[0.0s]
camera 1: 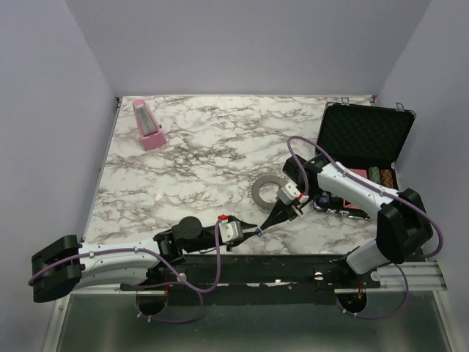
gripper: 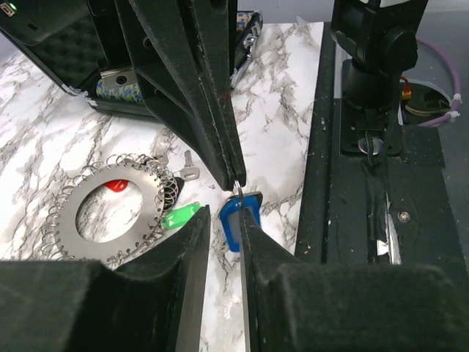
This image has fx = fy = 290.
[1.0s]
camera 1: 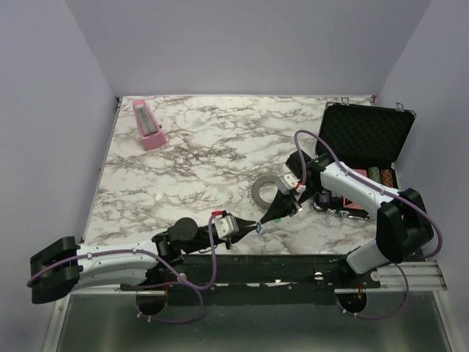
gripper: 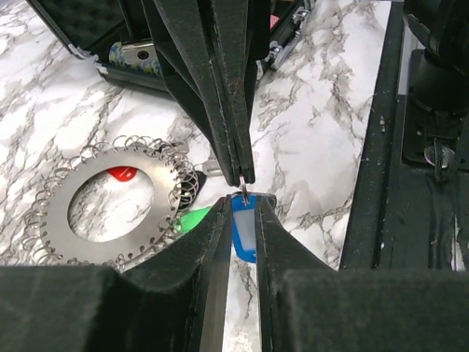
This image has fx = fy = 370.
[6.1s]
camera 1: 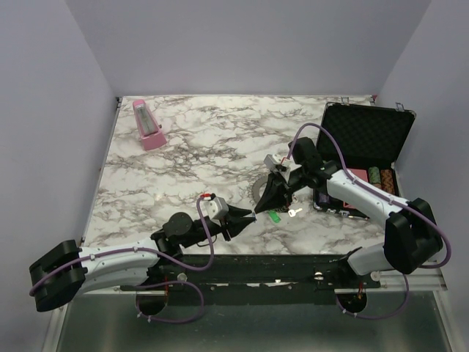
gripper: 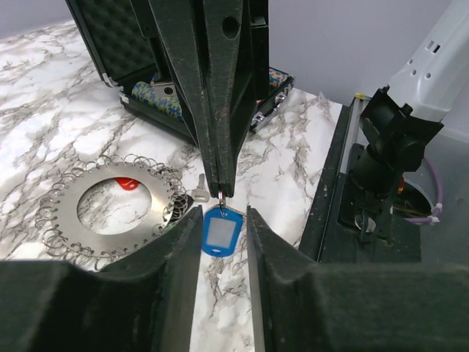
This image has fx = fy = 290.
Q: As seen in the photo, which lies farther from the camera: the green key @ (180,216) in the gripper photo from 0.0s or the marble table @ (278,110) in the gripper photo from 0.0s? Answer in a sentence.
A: It's the marble table.
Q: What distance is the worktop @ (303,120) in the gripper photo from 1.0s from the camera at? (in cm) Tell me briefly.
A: Maybe 41 centimeters.
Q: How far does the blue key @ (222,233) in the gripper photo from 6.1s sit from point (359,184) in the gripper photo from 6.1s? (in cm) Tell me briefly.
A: ~34 centimeters
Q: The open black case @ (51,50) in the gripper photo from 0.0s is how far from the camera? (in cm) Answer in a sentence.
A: The camera is 43 centimeters from the open black case @ (51,50) in the gripper photo from 0.0s.
